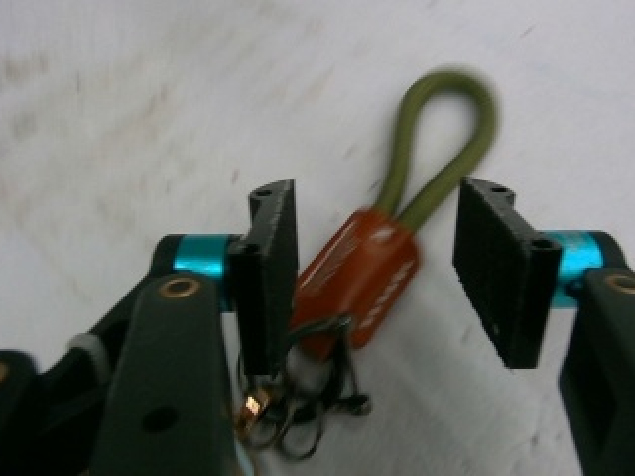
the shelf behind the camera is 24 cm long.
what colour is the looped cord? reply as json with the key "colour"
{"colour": "olive green"}

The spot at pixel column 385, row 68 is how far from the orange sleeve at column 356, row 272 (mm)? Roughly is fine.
86

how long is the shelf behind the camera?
24 cm long

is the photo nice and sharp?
no, it's rather soft and blurry overall.

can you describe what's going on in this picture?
a gripper with two black jaws is open around a keychain-like item lying on a pale, scuffed surface. the item has a looped cord coming out of a reddish-brown sleeve, with a tangle of metal rings and clips at the other end.

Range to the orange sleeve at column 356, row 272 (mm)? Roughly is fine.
108

